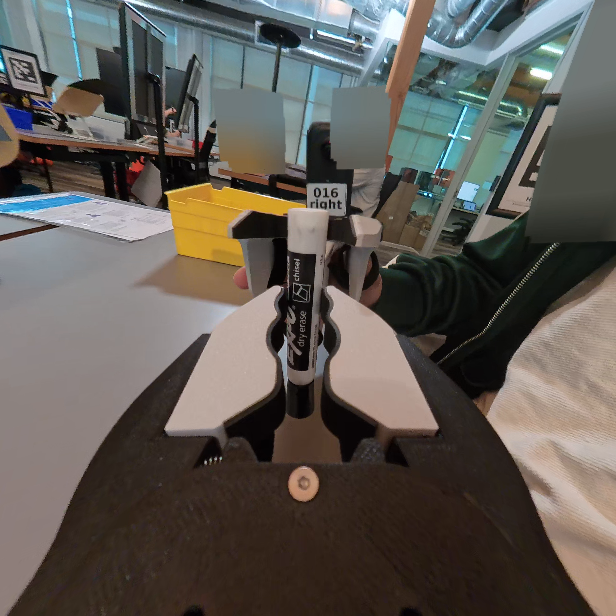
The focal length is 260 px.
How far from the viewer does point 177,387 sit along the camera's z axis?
7.4 cm

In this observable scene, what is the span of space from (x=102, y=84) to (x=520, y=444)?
2.85m

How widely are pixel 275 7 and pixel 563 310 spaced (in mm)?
5732

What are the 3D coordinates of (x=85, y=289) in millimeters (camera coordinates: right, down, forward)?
(-272, -23, 316)

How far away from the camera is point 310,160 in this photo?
0.776 ft

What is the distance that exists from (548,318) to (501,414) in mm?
106

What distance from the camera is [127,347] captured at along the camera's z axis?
0.813 ft

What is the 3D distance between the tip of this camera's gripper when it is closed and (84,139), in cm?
286.5

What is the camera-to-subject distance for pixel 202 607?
37 millimetres

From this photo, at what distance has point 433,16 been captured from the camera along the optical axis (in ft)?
9.38

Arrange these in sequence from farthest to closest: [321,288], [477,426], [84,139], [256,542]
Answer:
[84,139]
[321,288]
[477,426]
[256,542]

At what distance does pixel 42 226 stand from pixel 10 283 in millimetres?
223

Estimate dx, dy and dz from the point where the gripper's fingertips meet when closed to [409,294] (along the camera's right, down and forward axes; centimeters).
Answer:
(13.1, -0.8, 18.3)

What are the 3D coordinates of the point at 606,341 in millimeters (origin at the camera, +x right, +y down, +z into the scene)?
(239, 27, 207)

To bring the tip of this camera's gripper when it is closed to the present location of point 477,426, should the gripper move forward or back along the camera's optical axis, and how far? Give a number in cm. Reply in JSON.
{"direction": "back", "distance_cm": 8.0}

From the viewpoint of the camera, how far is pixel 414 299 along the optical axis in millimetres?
329

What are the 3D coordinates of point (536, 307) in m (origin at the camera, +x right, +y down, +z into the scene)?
(0.242, -0.001, 0.275)

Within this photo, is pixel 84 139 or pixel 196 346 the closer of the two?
pixel 196 346

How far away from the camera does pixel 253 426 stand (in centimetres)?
6.9

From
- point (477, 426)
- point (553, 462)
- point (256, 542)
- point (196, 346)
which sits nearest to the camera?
point (256, 542)

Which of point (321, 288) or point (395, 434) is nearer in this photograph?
point (395, 434)

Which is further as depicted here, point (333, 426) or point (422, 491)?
point (333, 426)

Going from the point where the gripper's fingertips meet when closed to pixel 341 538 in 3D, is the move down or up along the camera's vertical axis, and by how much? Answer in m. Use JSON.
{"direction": "down", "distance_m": 0.048}

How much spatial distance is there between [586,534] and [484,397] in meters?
0.17

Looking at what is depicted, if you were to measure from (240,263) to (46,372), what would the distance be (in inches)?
11.94

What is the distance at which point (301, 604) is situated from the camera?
1.46 inches

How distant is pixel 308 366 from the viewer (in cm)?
14.3
